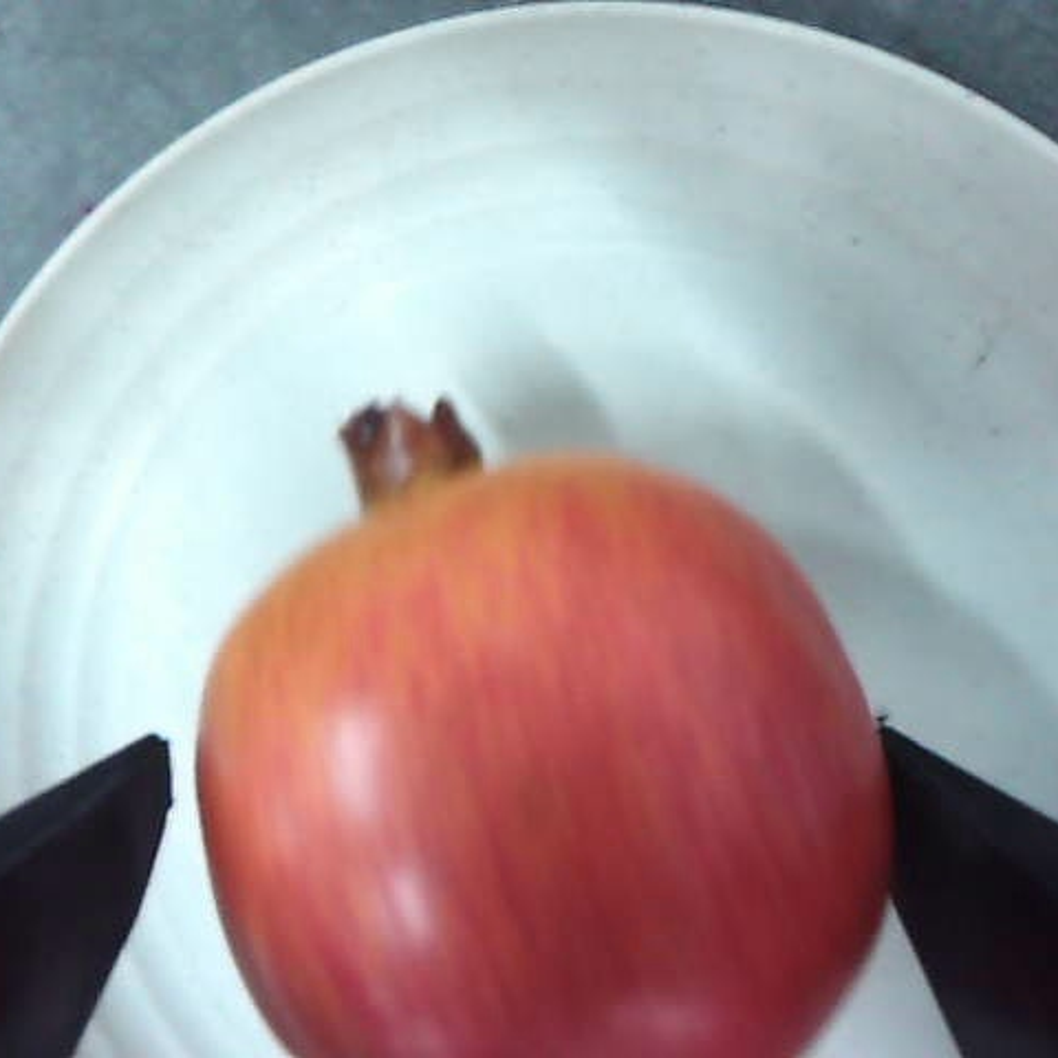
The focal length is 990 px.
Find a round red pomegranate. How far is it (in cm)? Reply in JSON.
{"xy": [541, 781], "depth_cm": 8.4}
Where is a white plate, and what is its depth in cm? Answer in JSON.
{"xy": [743, 252], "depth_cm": 15.4}
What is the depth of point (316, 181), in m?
0.15
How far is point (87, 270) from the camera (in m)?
0.15
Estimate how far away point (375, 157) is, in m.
0.15
